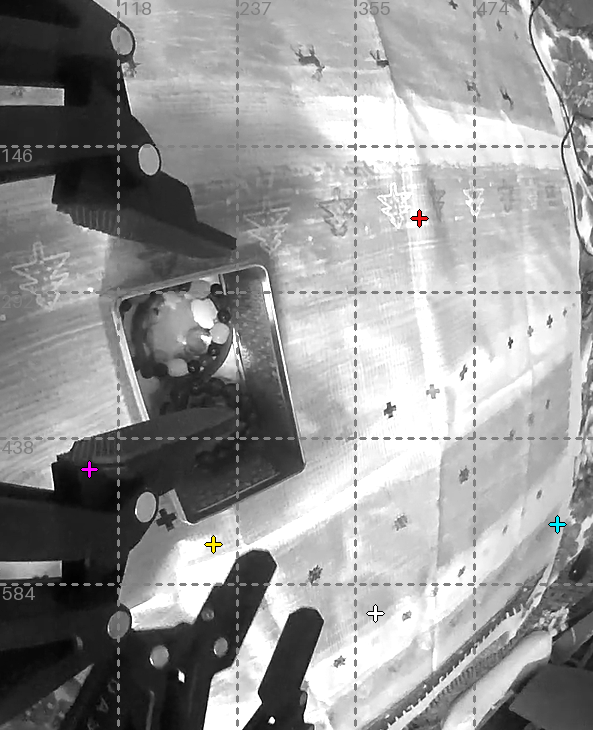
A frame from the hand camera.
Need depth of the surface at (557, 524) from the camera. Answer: 73.3 centimeters
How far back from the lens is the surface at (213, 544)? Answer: 30.6 centimeters
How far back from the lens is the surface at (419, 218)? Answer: 37.0 centimeters
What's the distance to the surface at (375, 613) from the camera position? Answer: 45.2 centimeters
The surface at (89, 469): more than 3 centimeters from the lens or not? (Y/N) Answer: Y
